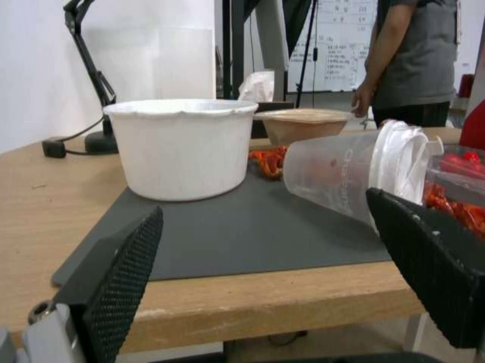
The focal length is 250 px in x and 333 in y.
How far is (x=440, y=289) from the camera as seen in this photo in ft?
0.252

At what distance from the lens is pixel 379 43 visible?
0.970 meters

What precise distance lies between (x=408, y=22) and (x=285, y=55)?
52.8cm

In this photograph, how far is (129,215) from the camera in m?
0.297

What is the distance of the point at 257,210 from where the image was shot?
311mm

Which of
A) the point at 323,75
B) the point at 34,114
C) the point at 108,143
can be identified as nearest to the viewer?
the point at 108,143

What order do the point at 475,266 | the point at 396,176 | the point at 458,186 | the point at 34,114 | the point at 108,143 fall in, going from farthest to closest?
the point at 34,114 → the point at 108,143 → the point at 458,186 → the point at 396,176 → the point at 475,266

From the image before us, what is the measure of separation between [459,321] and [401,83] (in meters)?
1.101

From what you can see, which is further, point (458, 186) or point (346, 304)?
point (458, 186)

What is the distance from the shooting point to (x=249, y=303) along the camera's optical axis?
18.1 centimetres

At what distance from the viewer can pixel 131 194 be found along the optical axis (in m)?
0.355

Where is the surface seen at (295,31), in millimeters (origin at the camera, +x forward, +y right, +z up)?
(1287, 286, 607)

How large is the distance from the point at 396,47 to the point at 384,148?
93.6cm

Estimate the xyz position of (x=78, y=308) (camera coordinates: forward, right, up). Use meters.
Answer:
(0.068, -0.045, -0.026)

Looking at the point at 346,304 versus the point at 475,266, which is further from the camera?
the point at 346,304

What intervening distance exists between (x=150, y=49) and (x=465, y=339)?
789mm

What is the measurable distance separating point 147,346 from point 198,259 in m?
0.067

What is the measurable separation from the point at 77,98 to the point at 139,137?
0.565 meters

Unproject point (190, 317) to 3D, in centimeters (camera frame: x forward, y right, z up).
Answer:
(17.5, -3.6, -7.1)

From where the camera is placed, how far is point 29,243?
252mm

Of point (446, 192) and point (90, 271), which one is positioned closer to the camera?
point (90, 271)

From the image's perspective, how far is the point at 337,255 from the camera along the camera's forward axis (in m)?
0.230

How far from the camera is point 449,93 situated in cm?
93.9
